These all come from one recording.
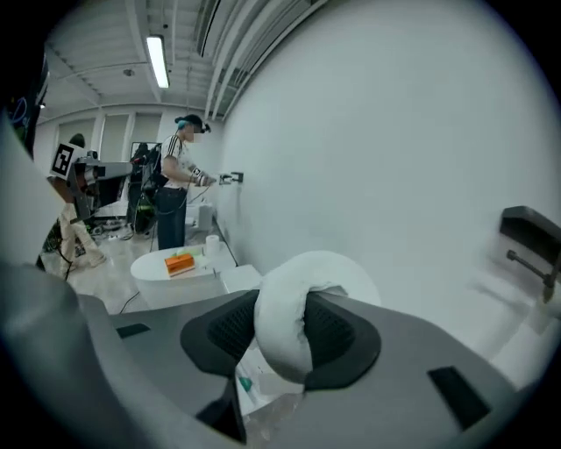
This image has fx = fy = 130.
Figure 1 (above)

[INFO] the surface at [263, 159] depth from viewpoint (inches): 36
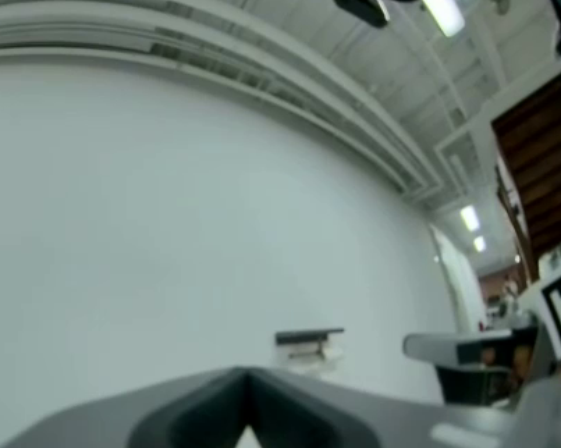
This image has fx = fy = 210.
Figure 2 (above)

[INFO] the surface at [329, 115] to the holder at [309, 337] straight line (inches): 65
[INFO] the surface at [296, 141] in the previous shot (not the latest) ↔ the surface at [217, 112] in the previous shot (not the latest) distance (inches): 124
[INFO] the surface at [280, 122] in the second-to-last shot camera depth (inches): 29
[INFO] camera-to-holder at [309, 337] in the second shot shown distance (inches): 28
